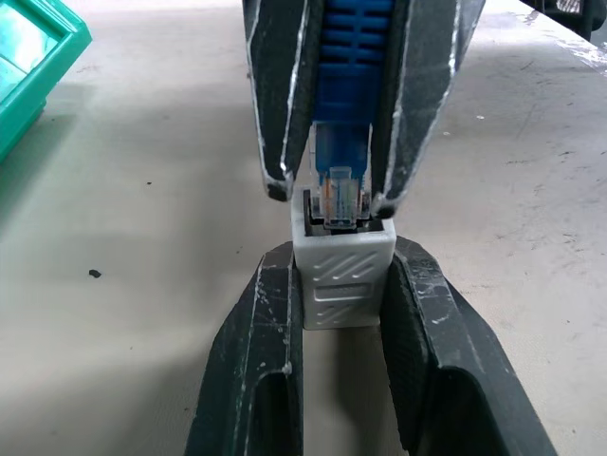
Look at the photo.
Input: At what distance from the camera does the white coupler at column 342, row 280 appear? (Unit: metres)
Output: 0.081 m
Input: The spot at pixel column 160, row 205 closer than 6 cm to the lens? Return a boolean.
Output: False
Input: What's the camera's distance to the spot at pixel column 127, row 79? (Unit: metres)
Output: 0.186 m
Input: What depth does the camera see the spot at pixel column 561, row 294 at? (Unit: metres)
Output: 0.098 m
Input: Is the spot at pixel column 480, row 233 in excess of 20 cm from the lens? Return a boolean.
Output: False
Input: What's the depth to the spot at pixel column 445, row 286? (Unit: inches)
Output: 2.8 in
